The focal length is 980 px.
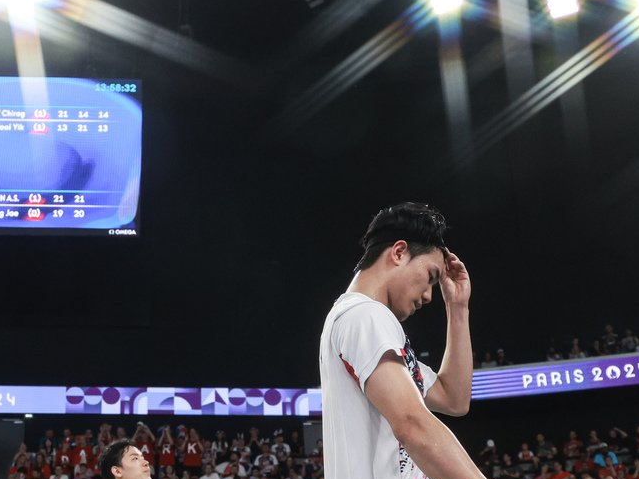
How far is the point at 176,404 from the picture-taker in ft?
65.7

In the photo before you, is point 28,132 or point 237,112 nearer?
point 28,132

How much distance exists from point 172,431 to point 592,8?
12.0 meters

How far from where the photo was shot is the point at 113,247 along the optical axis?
793 inches

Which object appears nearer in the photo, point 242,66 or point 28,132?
point 28,132

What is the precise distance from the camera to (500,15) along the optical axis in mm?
19919

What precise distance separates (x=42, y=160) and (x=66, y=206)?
0.97 meters

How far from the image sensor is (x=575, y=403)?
22.1 meters

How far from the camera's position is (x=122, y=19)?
65.3 ft

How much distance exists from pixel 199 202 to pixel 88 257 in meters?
3.22

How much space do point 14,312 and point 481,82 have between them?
1140cm

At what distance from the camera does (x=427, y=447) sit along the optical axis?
2.32 meters

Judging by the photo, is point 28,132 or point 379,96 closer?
point 28,132

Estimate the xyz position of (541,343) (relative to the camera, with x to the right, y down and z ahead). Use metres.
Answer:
(4.98, 2.37, 23.11)

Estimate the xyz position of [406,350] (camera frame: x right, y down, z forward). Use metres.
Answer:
(0.23, 0.29, 2.65)

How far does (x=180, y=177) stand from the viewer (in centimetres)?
2240

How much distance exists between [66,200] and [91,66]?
12.1 ft

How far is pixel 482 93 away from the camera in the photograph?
22574mm

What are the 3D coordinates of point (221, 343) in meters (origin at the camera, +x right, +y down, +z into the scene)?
(-2.20, 2.33, 21.82)

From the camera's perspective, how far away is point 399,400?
238 cm

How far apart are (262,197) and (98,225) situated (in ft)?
20.9
